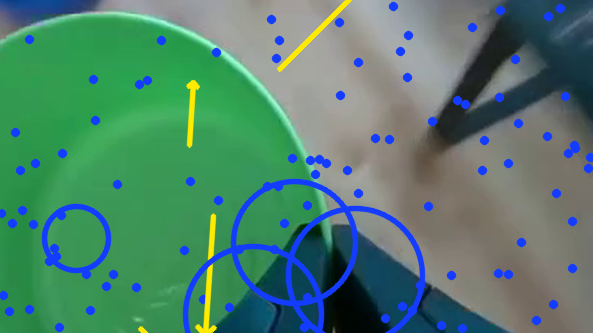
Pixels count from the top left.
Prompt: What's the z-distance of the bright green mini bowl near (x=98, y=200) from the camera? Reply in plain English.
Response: 153 mm from the camera.

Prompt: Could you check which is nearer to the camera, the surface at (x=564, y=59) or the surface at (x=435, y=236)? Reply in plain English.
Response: I'd say the surface at (x=564, y=59).

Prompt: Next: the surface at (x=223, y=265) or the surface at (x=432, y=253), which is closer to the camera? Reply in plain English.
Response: I'd say the surface at (x=223, y=265).

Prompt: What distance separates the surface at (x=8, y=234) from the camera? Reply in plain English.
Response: It's 146 mm away.

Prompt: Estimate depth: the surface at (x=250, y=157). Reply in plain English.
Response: The camera is 145 mm from the surface at (x=250, y=157).

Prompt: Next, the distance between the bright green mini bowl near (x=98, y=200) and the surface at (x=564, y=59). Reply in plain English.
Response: I'd say 169 mm.

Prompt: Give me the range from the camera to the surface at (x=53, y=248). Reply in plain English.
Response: It's roughly 153 mm from the lens.

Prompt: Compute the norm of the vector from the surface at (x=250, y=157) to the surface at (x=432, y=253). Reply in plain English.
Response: Around 204 mm.

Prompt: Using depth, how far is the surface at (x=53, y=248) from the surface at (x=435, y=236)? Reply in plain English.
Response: Best guess: 232 mm.

